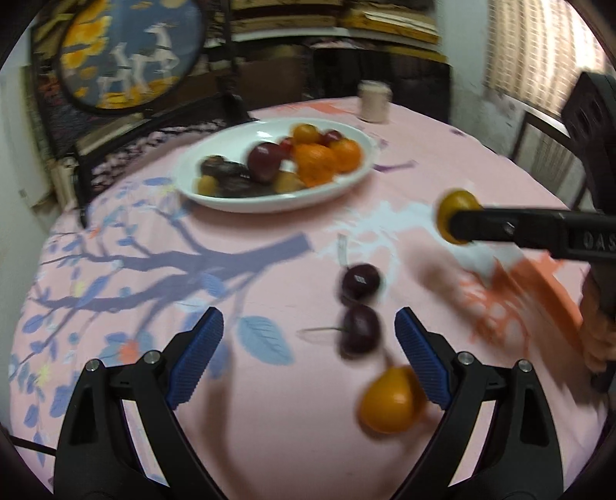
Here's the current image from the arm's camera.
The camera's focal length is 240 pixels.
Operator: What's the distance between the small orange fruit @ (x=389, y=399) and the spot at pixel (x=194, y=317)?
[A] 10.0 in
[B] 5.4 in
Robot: B
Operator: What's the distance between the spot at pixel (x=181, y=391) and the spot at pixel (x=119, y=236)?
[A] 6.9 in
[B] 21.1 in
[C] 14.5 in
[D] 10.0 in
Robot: D
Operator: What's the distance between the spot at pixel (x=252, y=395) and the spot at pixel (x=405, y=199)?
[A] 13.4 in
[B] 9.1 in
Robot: B
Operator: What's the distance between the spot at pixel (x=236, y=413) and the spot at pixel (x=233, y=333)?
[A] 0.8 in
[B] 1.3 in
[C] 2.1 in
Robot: C
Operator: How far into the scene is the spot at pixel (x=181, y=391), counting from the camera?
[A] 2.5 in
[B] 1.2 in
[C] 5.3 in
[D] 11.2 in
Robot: A
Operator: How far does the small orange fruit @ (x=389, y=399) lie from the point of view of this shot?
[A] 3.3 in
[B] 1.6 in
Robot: A
